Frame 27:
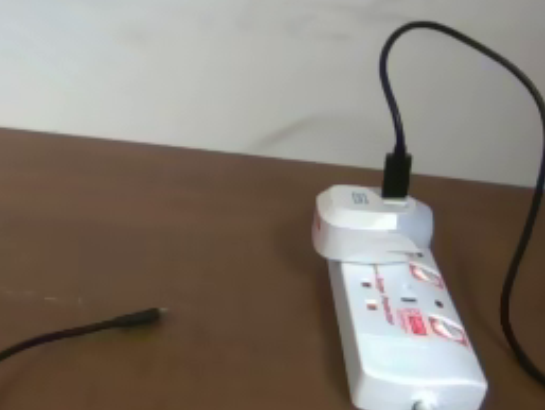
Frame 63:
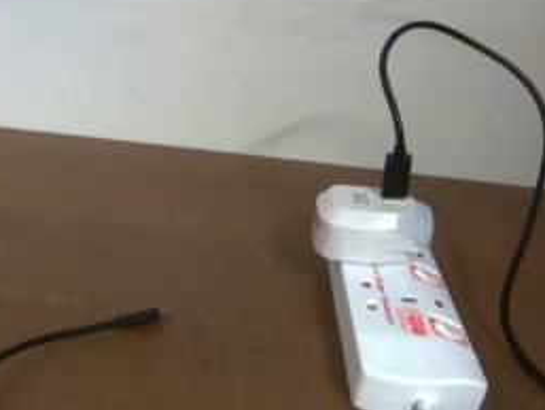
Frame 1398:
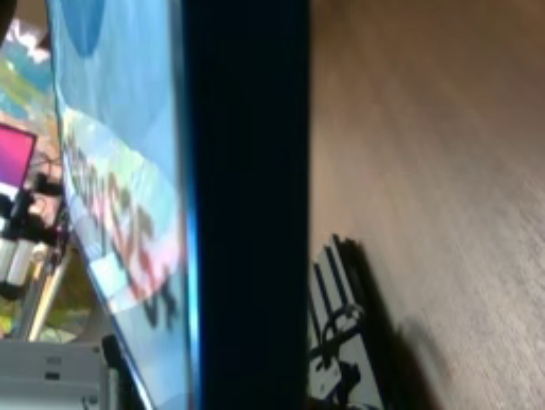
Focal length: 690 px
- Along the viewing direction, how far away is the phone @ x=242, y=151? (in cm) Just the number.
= 4.2
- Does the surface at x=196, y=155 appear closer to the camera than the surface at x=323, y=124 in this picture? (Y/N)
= Y
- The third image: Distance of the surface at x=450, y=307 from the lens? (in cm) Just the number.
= 47.4
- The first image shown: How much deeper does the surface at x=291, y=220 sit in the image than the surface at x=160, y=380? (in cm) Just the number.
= 18.0
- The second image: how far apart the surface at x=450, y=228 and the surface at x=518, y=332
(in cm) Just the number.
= 12.4
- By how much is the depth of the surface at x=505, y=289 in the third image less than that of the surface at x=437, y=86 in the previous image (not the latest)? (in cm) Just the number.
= 17.2
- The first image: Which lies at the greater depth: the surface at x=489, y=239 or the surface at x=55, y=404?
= surface at x=489, y=239
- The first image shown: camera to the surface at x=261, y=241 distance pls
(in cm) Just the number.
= 49.6
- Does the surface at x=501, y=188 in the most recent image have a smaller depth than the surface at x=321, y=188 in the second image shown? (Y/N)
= Y
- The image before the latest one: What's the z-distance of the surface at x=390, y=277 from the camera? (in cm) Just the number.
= 42.6
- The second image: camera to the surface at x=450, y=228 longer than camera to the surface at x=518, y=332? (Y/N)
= Y
